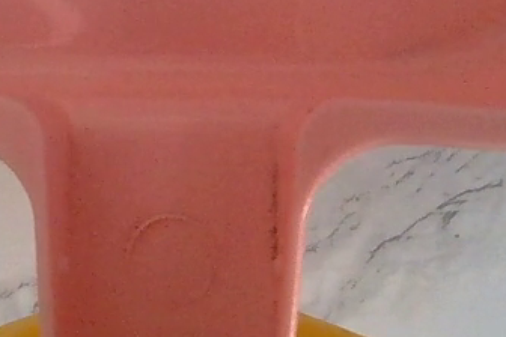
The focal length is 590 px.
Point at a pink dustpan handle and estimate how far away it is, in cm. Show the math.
Location: (167, 238)
Opposite edges: (42, 308), (294, 314)
Size in pixels = sqrt((294 - 42)^2 + (314 - 308)^2) = 252 px
Actual size: about 2.5 cm
Distance from the camera = focal length * actual size / size in pixels = 590 * 2.5 / 252 = 5.9 cm
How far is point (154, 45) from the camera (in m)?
0.093
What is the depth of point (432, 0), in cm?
8.9
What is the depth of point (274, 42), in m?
0.092
